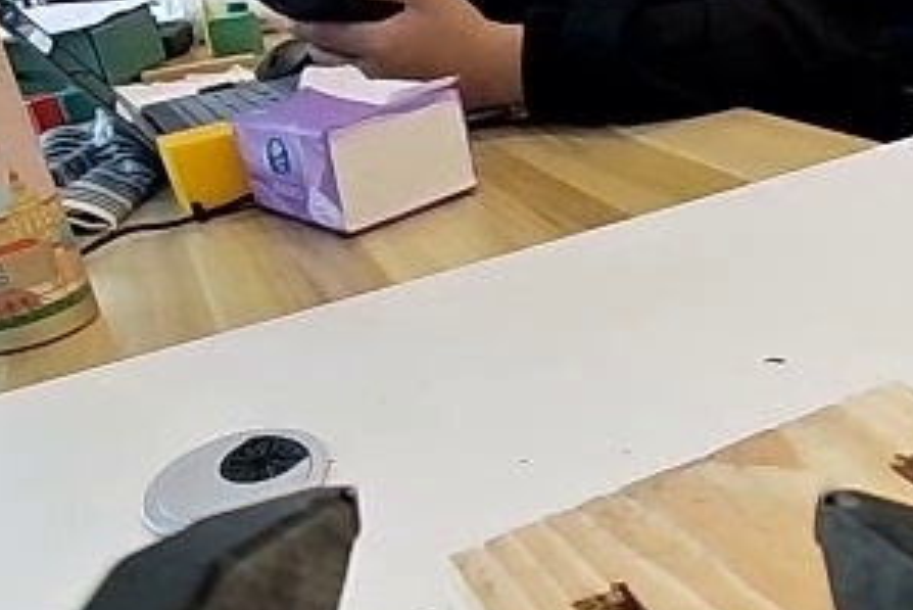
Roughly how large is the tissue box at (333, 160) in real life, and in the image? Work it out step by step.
Physical size ≈ 13.8 cm
Opposite edges: (248, 164), (471, 154)
Size in pixels = sqrt((471 - 248)^2 + (164 - 154)^2) = 223 px
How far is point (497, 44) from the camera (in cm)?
67.4
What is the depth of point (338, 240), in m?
0.53
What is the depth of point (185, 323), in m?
0.45
